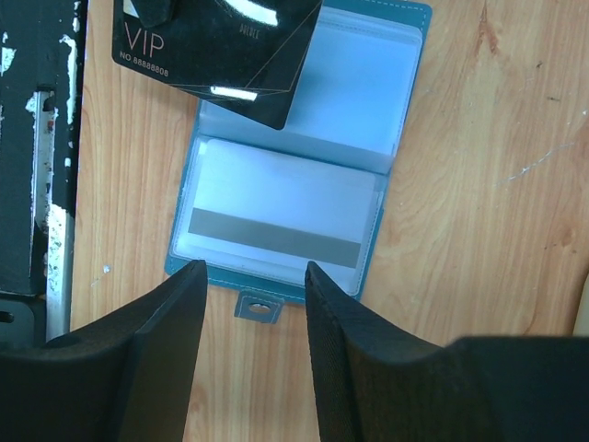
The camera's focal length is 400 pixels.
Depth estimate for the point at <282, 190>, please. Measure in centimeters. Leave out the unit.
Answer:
19.5
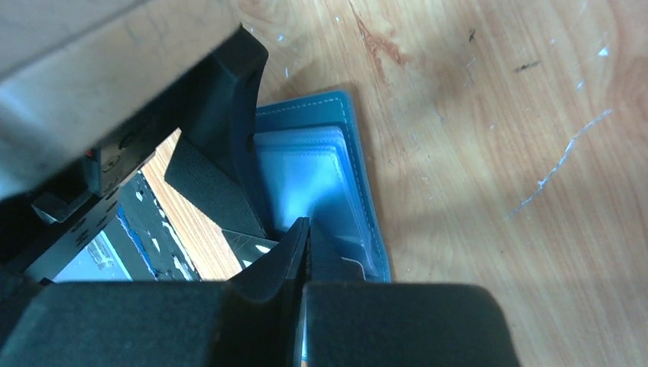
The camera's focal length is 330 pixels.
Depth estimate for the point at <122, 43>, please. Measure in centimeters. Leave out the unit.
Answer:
3.4
